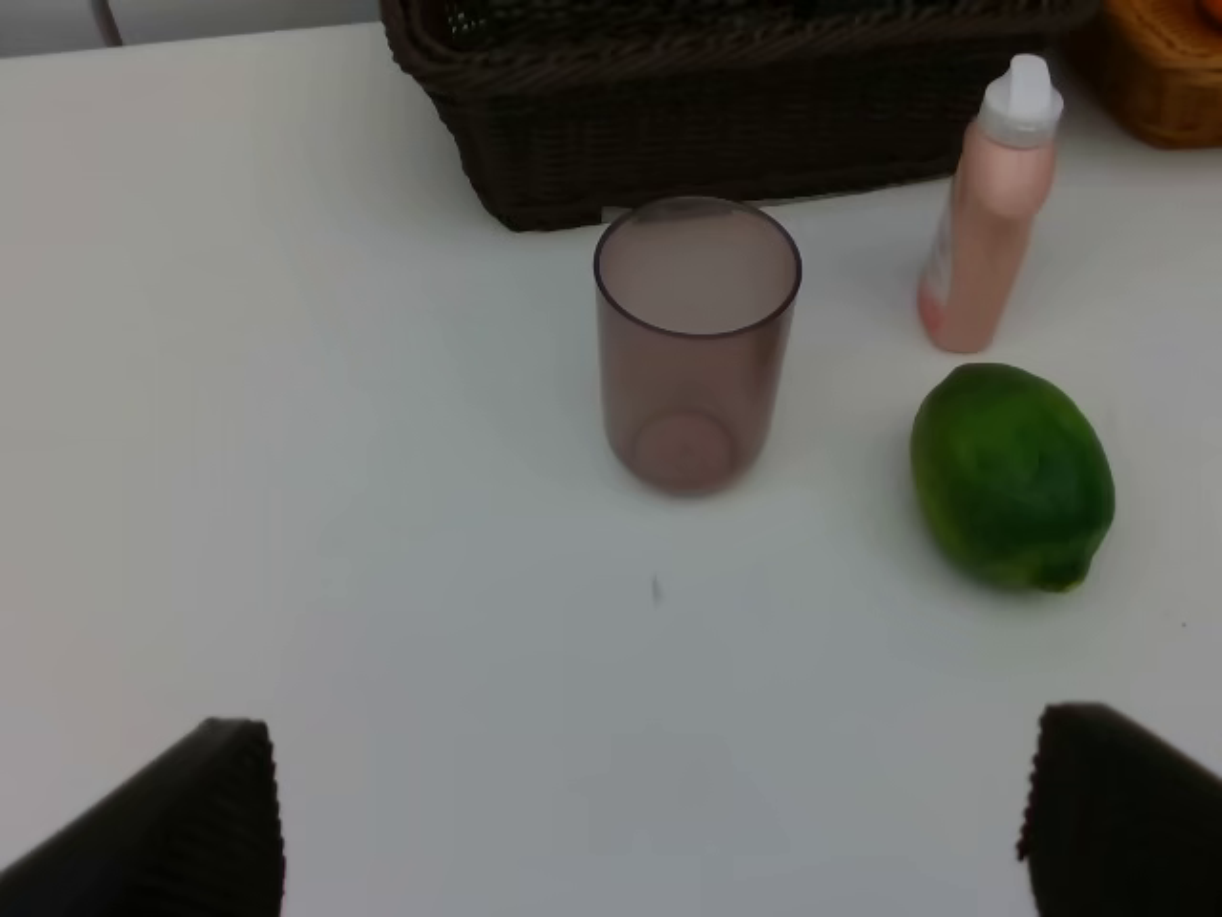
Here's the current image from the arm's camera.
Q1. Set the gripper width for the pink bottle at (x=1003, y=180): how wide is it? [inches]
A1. 1.3 in

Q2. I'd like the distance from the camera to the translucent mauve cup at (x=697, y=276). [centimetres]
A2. 43.6 cm

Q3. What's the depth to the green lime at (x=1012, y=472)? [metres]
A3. 0.404 m

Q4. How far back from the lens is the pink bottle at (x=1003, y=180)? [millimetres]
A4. 439 mm

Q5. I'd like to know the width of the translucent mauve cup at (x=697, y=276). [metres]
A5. 0.066 m

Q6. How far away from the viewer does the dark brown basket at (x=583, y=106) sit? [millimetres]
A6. 497 mm

